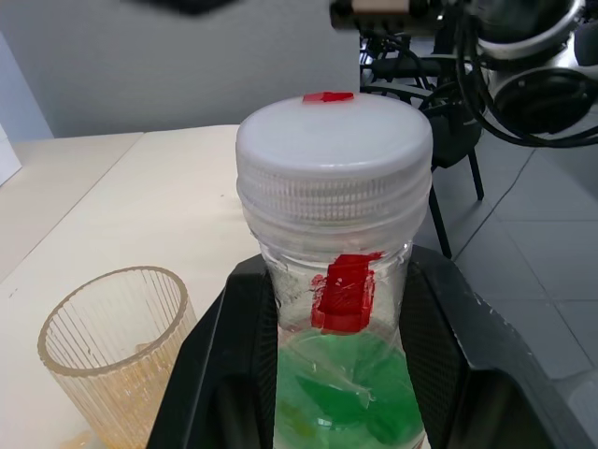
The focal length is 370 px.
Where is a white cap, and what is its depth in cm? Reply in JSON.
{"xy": [334, 180], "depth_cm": 5.8}
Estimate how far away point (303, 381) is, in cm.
9.5
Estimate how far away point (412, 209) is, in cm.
6.4
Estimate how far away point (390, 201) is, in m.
0.061
